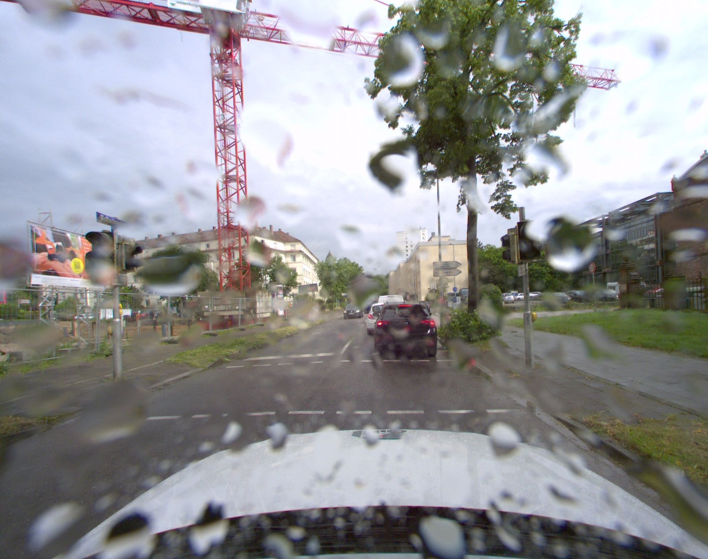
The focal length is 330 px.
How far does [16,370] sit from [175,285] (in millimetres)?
39750

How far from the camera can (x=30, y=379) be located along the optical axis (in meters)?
7.52

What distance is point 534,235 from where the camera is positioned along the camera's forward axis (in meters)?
6.32

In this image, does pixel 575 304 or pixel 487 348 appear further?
pixel 575 304

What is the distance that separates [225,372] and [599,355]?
8.76 meters

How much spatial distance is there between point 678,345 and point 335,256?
63.0 meters

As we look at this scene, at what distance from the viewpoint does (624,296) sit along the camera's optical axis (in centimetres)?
1942

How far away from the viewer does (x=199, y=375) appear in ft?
26.7

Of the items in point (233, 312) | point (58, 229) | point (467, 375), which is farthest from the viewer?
point (233, 312)

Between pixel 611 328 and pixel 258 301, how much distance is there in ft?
83.9

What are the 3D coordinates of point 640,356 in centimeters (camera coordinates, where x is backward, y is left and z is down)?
(-651, -598, 159)

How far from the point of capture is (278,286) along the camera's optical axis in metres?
40.3

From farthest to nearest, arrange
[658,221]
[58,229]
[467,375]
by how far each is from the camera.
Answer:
[658,221], [58,229], [467,375]

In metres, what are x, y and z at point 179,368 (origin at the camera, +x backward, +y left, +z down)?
(-8.81, 4.48, 2.30)

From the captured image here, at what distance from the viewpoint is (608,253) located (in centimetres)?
6607

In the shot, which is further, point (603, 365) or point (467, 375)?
point (467, 375)

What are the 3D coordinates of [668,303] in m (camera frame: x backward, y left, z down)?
(-16.39, -16.45, 1.24)

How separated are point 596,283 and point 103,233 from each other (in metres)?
84.6

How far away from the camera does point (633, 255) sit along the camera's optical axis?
1949cm

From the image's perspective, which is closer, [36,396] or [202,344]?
[36,396]

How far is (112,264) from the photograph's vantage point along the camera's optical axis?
7207 mm

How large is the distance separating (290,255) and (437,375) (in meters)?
74.0

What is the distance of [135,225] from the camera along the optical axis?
8019mm
